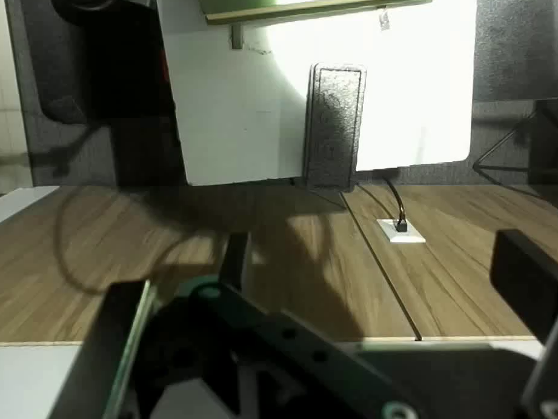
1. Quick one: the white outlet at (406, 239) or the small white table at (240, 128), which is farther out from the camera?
The white outlet is the more distant one.
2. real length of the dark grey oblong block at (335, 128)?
Around 12.3 centimeters, longest side.
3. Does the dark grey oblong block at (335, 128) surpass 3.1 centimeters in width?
yes
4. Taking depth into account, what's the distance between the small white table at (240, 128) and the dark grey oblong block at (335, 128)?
My estimate is 9.7 centimeters.
